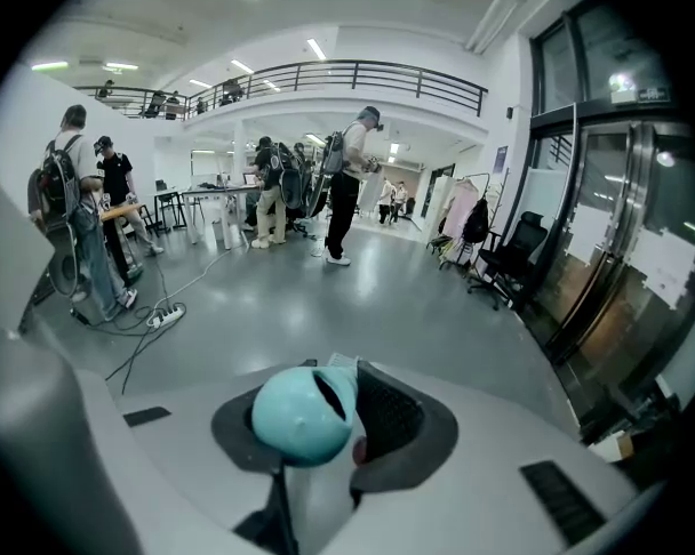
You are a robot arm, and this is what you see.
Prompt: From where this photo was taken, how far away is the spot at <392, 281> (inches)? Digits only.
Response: 76.7

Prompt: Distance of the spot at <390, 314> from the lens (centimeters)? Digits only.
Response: 142.1

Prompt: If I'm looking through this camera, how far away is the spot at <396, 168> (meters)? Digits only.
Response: 4.968

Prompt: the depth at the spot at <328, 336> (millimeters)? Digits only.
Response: 1115

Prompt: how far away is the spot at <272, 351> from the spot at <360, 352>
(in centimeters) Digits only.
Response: 53.8

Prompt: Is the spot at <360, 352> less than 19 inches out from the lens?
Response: no

